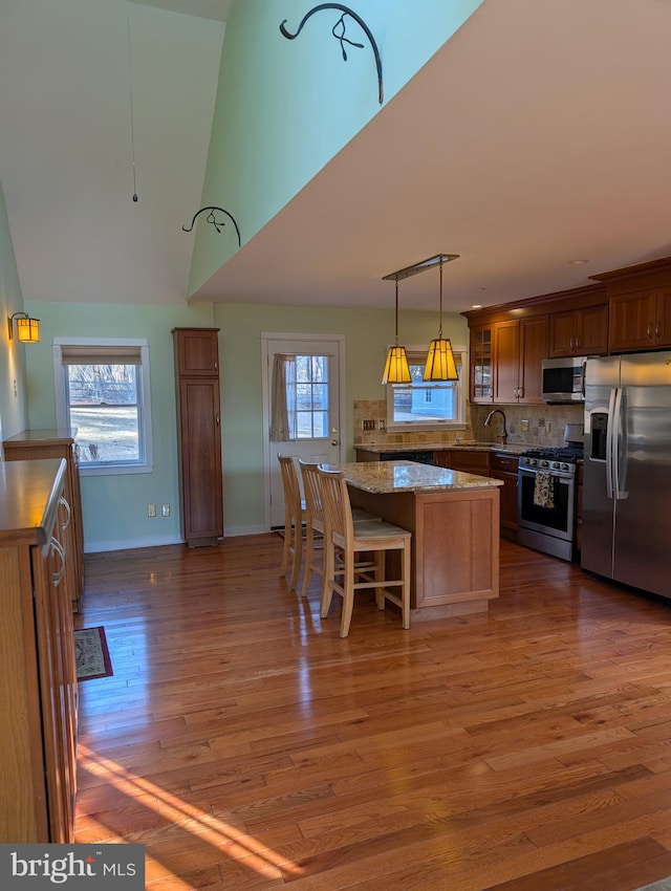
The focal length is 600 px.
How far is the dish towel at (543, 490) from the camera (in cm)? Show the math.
Endpoints: (543, 471), (543, 508)
Real size ≈ 31.8 cm
Apparent size = 508 − 471 = 37 px
Distance = focal length × real size ÷ apparent size = 600 × 31.8 ÷ 37 = 515.7 cm
